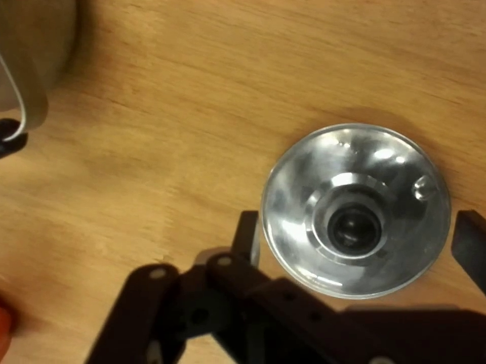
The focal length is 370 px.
Q: Give the horizontal direction the kettle has to move in to be centred in the image.
A: right
Q: From the camera's view, does the lid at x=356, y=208 sit to the right or to the left of the kettle?
A: right
Q: Do you think the lid is too wide for the gripper fingers if they open to 6 cm? Return a boolean.
A: true
Q: Which direction on screen, down or up, brings the lid to the kettle?
A: up
